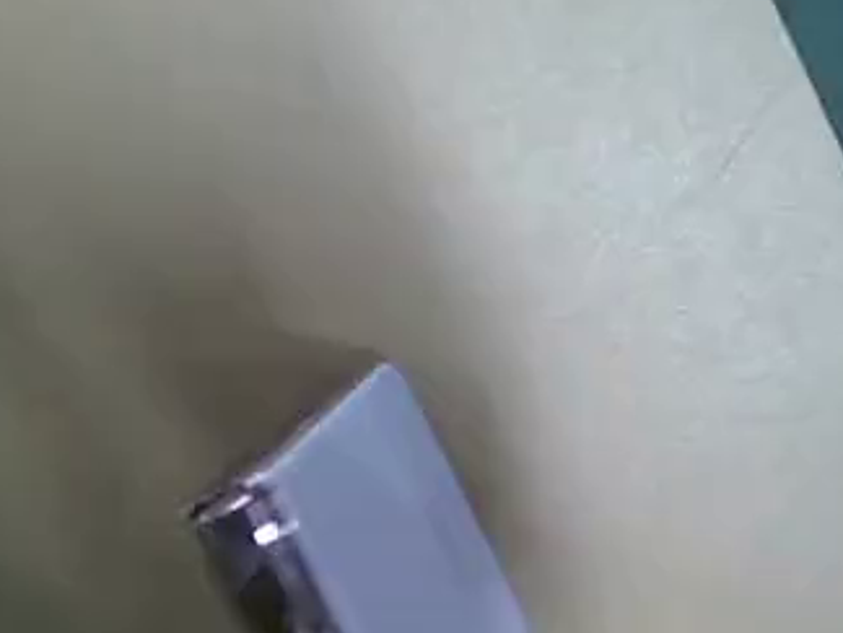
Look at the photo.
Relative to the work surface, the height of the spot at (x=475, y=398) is 0 cm.
